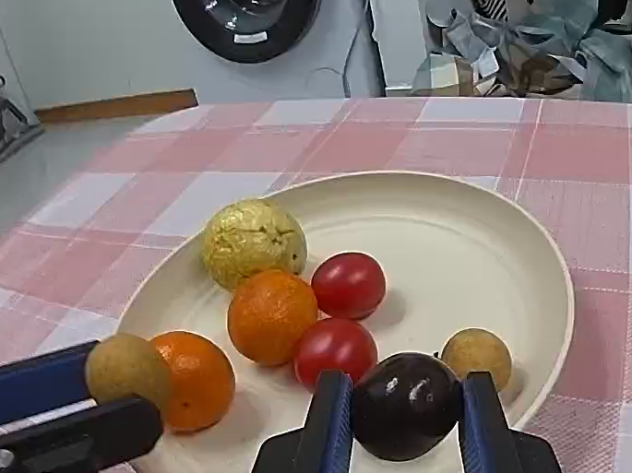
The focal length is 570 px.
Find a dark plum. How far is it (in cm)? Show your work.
Pixel: (407, 416)
Edges: (362, 447), (447, 367)
Apparent size = sqrt((447 - 362)^2 + (447 - 367)^2) = 117 px
Actual size ≈ 2.8 cm
Depth = focal length * actual size / apparent size = 570 * 2.8 / 117 = 13.6 cm
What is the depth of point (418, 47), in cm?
161.8
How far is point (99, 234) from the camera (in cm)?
40.3
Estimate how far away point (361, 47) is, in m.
1.67
